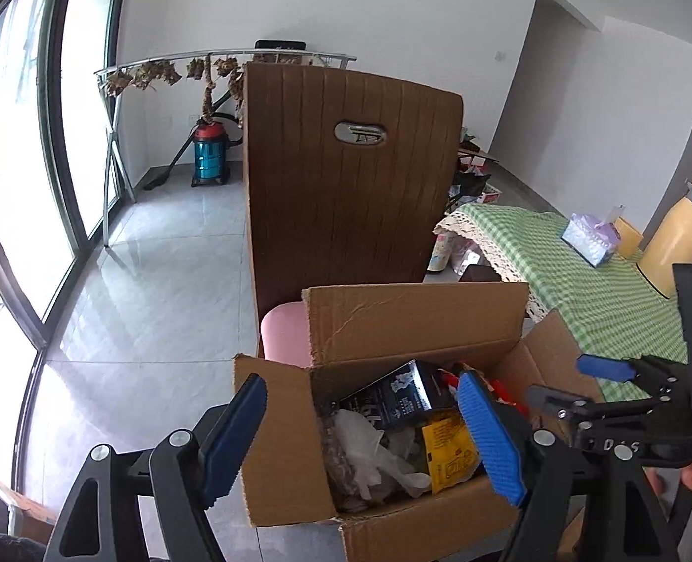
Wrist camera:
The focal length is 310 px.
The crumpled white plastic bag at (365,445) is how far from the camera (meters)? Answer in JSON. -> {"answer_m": 0.290}
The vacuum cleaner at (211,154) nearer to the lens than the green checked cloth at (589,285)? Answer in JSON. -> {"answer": false}
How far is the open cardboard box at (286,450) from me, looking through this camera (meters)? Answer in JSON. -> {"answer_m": 0.223}
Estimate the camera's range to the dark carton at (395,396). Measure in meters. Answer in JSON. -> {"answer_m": 0.329}
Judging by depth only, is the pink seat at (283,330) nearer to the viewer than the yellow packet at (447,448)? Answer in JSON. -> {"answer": false}
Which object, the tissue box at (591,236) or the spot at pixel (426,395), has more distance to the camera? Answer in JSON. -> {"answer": "tissue box at (591,236)"}
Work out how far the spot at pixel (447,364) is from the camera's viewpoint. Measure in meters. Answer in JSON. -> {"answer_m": 0.373}
